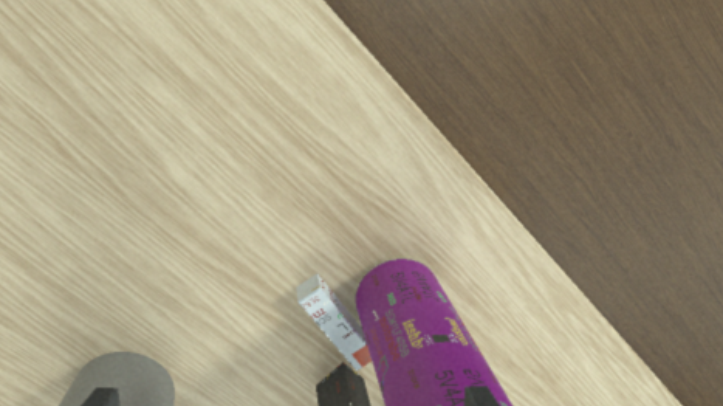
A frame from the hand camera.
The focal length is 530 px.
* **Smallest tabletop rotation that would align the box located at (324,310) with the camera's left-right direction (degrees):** 57°
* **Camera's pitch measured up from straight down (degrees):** 24°
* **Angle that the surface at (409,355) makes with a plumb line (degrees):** 0°
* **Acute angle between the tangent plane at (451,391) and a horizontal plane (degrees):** 90°
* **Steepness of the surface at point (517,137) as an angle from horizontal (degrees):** 0°
